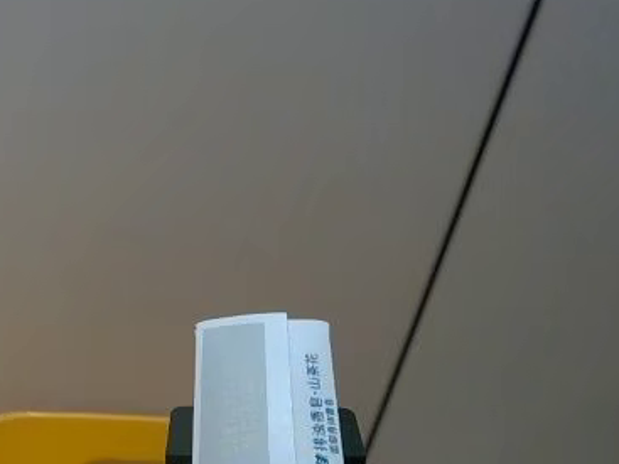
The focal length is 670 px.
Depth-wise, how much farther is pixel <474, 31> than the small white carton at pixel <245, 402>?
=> 135 mm.
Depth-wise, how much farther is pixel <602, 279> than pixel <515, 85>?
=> 57 mm.
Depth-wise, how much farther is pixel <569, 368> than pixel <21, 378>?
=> 61 mm.
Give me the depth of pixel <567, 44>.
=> 294 mm.
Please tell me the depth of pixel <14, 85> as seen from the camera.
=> 256 mm.
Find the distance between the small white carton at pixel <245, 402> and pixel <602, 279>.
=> 262 mm.
